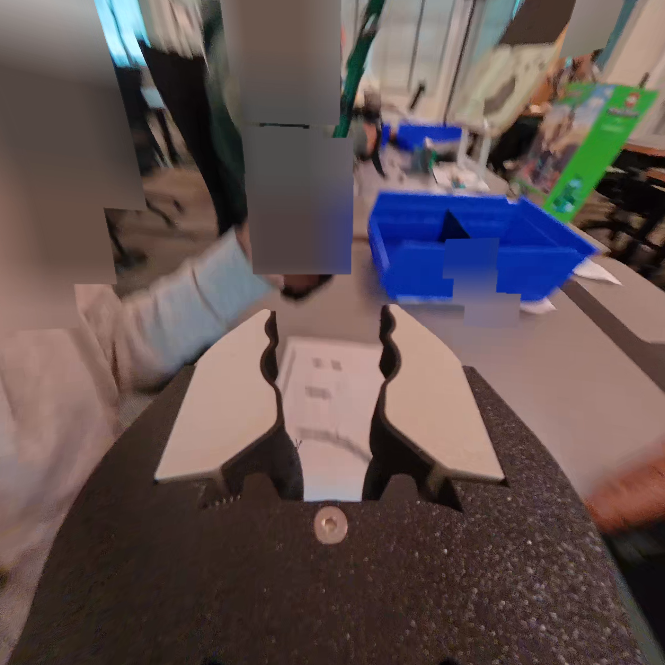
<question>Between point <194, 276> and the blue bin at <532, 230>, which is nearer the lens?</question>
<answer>Point <194, 276></answer>
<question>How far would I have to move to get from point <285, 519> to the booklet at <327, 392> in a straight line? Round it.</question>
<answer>0.27 m</answer>
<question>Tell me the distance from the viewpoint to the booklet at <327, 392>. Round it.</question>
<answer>0.31 m</answer>
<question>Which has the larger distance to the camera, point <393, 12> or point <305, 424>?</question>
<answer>Point <393, 12></answer>
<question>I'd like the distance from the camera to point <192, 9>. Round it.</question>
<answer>4.01 m</answer>
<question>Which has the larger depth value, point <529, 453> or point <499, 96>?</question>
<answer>Point <499, 96></answer>
